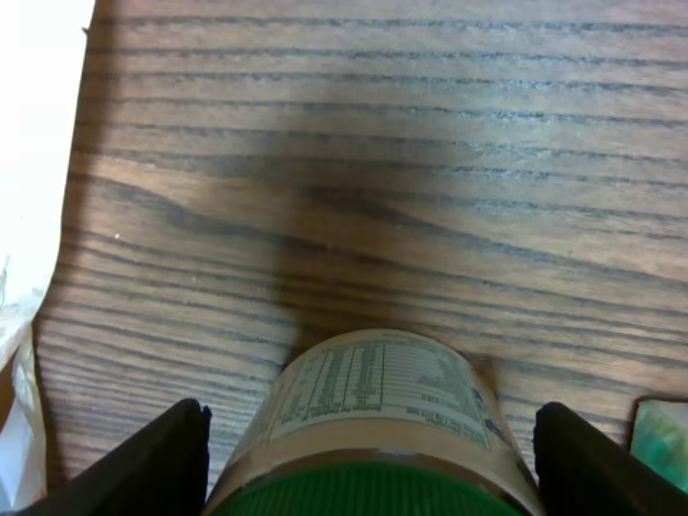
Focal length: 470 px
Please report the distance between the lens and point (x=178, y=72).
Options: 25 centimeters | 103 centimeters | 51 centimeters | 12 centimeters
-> 12 centimeters
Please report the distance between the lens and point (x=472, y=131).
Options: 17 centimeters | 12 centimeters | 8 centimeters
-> 12 centimeters
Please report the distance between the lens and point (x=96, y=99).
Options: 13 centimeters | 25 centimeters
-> 13 centimeters
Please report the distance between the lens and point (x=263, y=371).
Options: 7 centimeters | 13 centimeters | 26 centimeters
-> 13 centimeters
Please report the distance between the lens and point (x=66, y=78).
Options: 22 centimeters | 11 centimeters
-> 11 centimeters
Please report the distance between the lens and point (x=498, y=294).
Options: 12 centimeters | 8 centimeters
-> 12 centimeters
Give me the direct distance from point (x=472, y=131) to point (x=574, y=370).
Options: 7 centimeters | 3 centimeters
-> 7 centimeters
